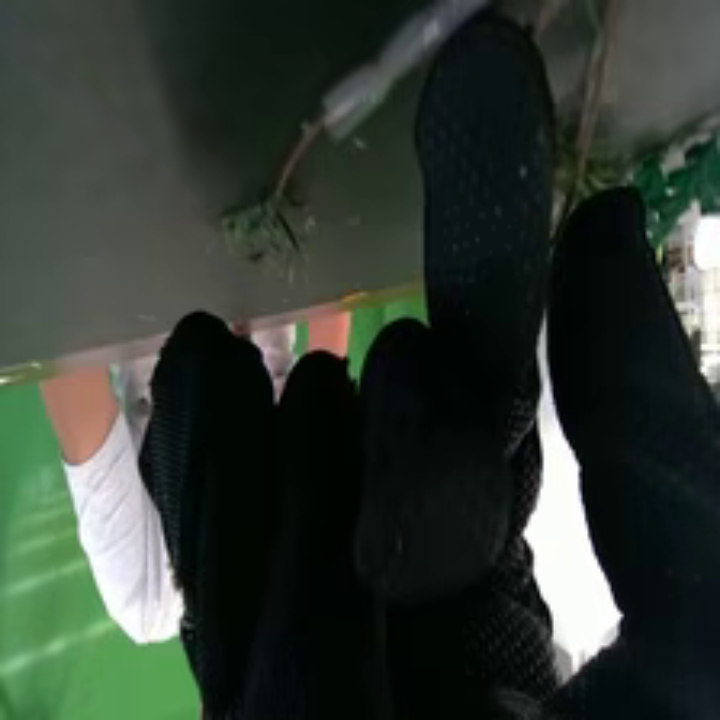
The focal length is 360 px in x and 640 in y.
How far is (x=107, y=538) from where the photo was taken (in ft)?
2.05

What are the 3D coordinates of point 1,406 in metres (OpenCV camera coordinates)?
(-1.103, 0.084, 1.100)

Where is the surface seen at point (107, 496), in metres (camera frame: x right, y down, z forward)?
(-0.434, 0.133, 0.612)

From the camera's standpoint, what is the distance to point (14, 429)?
43.60 inches

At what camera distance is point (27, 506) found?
1.12m

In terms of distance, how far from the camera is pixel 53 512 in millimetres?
1148

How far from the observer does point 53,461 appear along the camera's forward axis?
3.743 ft

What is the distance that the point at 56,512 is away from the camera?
3.775 ft

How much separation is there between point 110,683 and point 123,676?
0.04 m

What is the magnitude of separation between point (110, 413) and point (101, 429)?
0.02 meters

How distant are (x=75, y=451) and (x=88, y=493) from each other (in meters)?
0.05

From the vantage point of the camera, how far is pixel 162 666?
1.27 metres

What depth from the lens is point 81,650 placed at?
1.19 meters

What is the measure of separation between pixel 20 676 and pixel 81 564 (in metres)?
0.24

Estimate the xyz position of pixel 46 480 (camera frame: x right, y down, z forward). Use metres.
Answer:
(-1.002, 0.218, 1.138)

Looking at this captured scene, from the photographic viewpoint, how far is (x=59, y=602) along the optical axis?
1.17 meters
